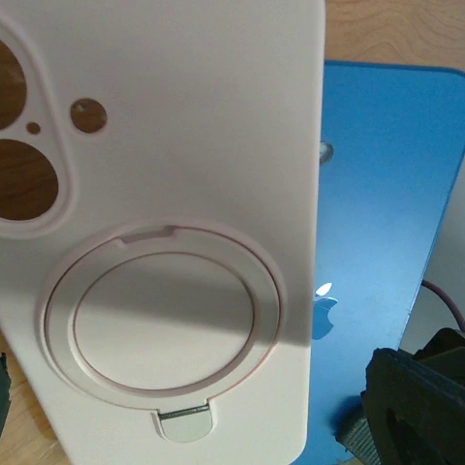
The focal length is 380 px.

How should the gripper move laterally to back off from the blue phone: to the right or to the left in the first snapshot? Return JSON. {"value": "left"}
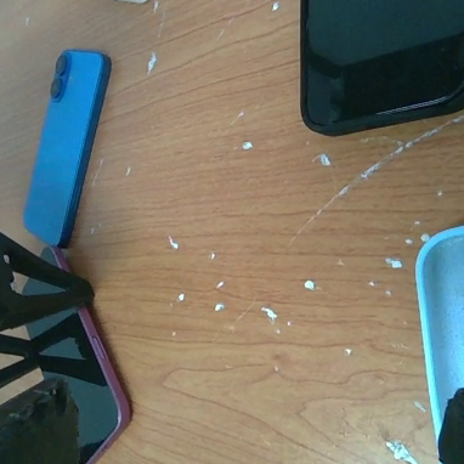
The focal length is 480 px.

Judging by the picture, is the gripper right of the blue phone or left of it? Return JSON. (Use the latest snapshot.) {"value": "right"}
